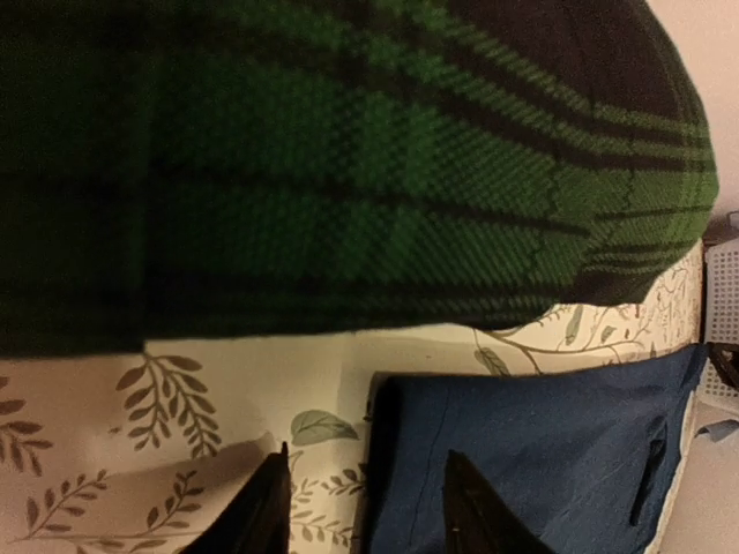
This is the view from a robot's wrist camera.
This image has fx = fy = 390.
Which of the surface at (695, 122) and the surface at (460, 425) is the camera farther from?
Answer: The surface at (460, 425)
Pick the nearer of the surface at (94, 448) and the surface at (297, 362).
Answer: The surface at (94, 448)
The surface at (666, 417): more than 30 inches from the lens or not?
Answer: No
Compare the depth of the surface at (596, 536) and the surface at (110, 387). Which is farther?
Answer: The surface at (596, 536)
